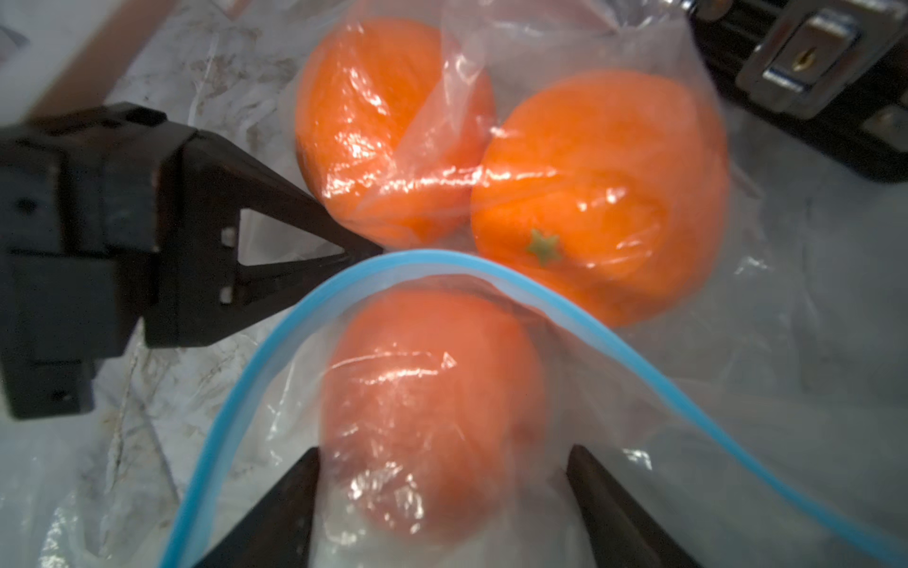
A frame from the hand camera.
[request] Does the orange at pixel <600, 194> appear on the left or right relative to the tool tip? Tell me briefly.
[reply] Right!
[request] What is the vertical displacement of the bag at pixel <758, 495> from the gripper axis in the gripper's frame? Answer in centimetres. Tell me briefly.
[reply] Just 1.8 cm down.
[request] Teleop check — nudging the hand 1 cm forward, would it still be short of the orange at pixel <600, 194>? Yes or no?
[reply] Yes
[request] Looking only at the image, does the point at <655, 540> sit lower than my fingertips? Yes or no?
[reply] Yes.
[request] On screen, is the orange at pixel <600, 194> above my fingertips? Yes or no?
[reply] Yes.
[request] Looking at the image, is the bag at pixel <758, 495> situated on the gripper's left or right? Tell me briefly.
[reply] Right!
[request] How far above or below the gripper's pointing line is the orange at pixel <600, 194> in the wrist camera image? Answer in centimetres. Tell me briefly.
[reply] A correction of 6.8 cm up.
